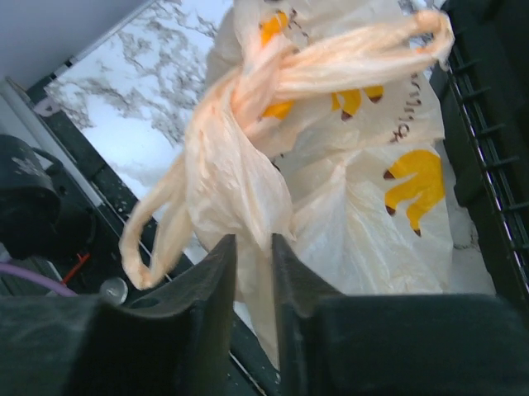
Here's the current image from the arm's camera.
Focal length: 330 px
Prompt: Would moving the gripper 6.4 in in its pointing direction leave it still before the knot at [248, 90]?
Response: no

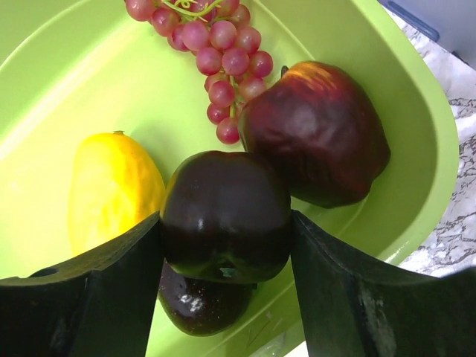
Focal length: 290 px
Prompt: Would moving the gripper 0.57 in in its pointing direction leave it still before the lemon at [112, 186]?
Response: yes

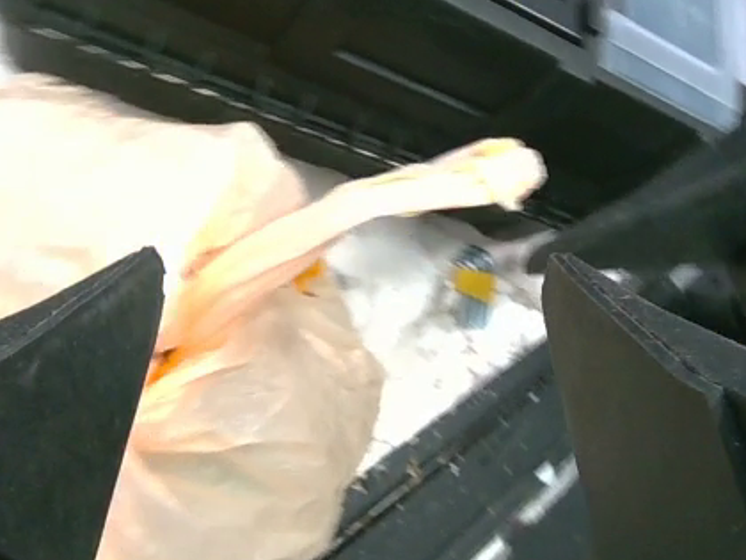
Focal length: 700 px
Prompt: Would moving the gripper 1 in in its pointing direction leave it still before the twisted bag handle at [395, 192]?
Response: yes

